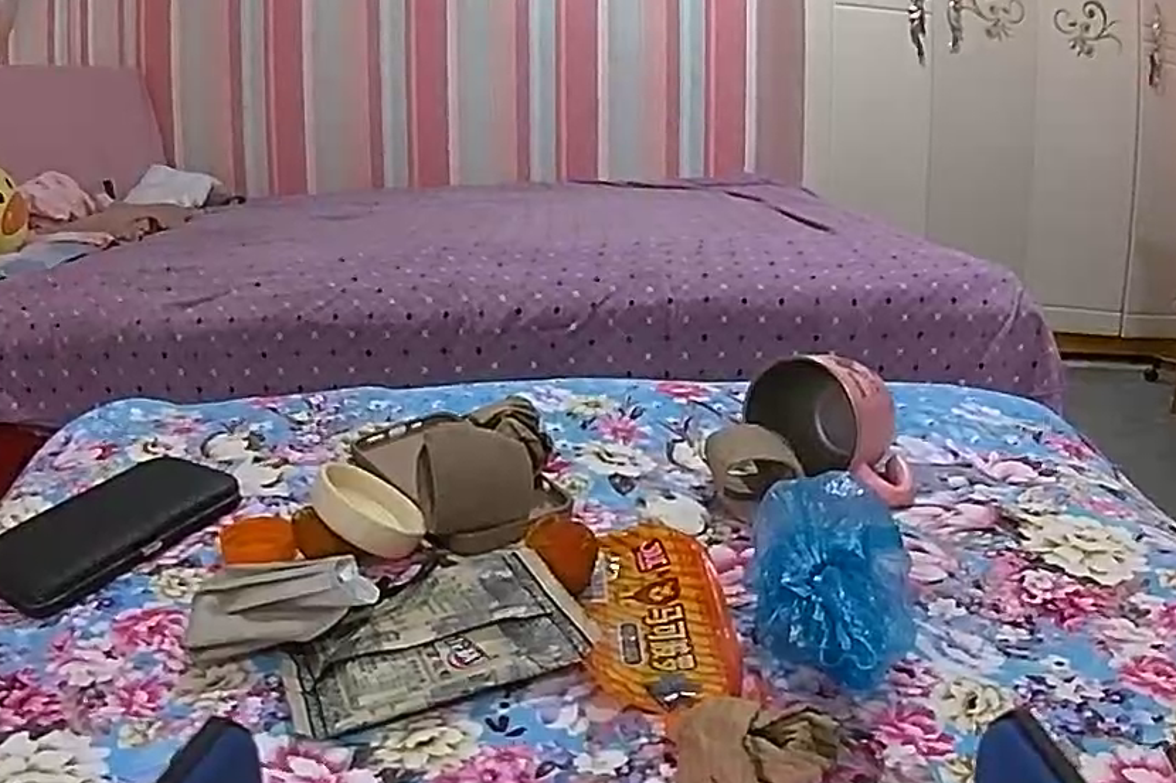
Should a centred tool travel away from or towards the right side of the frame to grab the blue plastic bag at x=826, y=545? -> towards
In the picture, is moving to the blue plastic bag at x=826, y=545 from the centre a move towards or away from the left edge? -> away from
